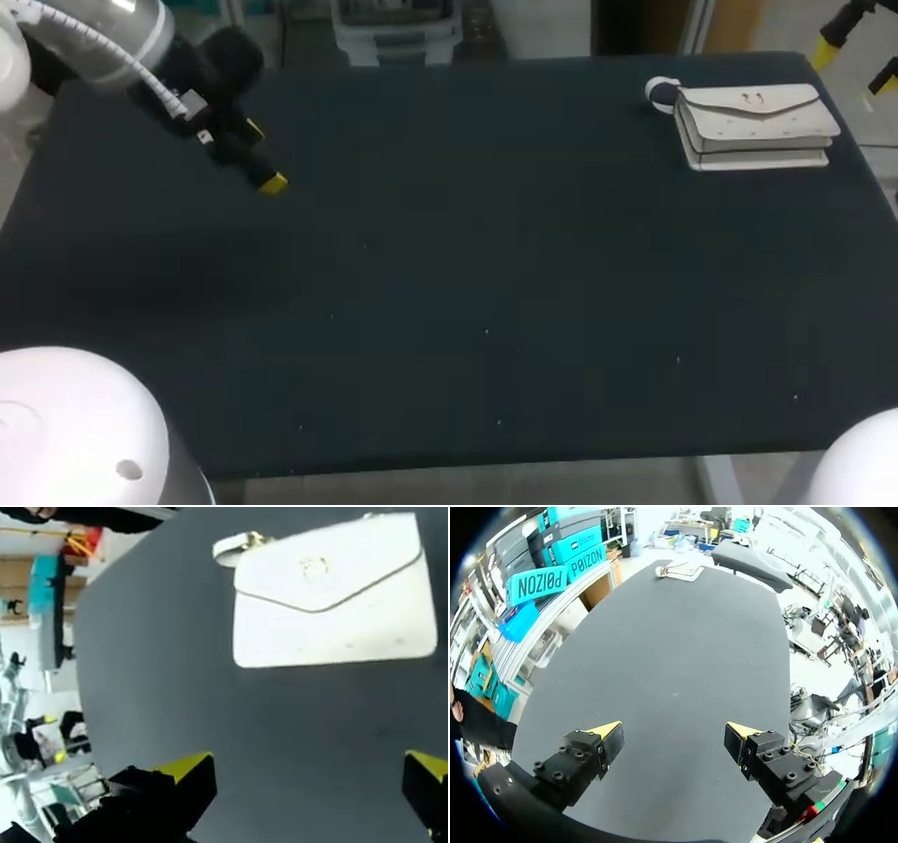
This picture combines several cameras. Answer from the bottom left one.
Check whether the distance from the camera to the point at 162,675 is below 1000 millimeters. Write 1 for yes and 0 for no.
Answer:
1
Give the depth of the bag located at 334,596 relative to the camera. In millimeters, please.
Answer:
Estimated at 201 millimeters.
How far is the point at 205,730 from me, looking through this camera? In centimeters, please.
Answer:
The point at 205,730 sits about 43.7 centimeters away.
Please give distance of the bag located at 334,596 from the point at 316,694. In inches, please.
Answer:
Around 5.0 inches.
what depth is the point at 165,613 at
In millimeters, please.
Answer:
Roughly 476 millimeters.
